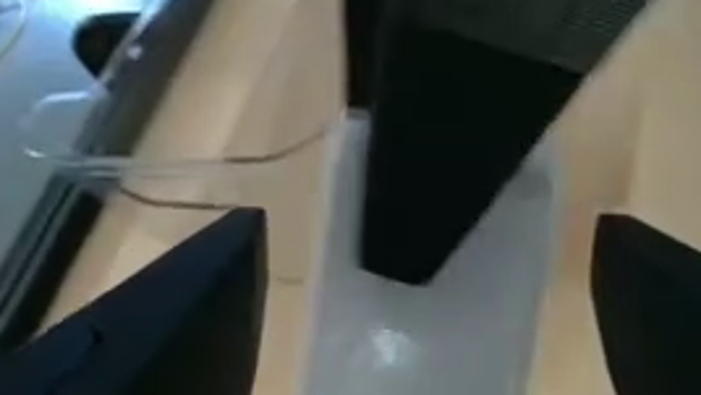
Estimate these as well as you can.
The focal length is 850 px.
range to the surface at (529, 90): 107 mm
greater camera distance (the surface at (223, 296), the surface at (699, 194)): The surface at (699, 194)
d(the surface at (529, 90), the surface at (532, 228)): 23 mm
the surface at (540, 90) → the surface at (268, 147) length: 350 mm
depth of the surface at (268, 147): 450 mm
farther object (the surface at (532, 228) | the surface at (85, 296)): The surface at (85, 296)
